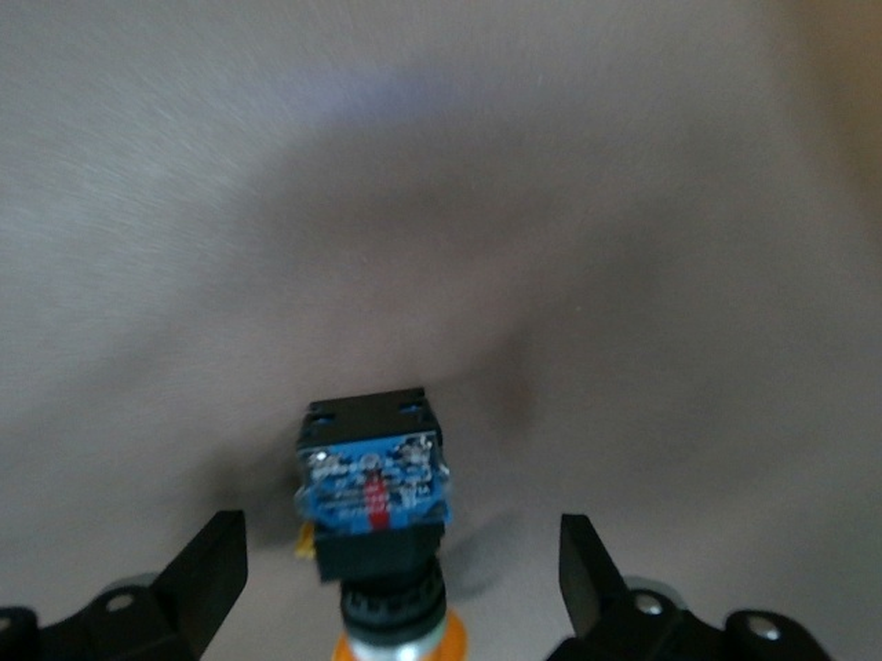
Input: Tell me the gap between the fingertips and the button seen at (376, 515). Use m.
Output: 0.040m
